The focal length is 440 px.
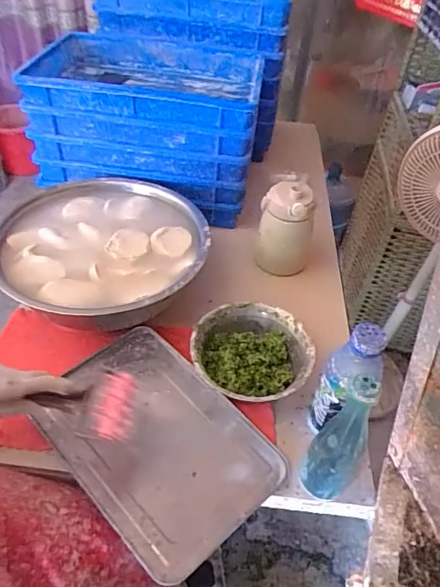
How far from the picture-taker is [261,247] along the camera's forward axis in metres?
0.890

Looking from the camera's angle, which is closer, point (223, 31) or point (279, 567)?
point (279, 567)

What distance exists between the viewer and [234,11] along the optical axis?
1.007 m

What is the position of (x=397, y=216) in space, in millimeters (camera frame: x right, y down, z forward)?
(547, -236, 1349)

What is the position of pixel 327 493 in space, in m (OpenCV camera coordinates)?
(0.143, 0.264, 0.578)

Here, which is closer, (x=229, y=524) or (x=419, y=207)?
(x=229, y=524)

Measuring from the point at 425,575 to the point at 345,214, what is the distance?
164.7 centimetres

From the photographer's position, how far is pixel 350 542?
79.7 cm

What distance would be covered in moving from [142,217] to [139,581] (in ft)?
2.017

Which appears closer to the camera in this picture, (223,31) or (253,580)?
(253,580)

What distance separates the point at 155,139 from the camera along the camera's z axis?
35.10 inches

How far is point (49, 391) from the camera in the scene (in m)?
0.571

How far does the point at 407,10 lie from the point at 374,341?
1.437 meters

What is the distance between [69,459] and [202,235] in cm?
43.3

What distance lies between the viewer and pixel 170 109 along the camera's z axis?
84.1cm

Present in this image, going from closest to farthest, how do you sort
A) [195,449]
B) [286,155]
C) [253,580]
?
[195,449], [253,580], [286,155]

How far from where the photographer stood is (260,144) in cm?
117.7

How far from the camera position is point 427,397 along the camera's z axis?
1.408 ft

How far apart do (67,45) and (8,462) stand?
0.971 meters

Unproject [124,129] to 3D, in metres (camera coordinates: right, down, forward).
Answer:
(-0.194, -0.332, 0.886)

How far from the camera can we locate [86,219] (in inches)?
33.96

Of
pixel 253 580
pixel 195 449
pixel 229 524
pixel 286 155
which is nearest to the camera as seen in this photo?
pixel 229 524

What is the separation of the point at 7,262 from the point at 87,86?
0.365 m
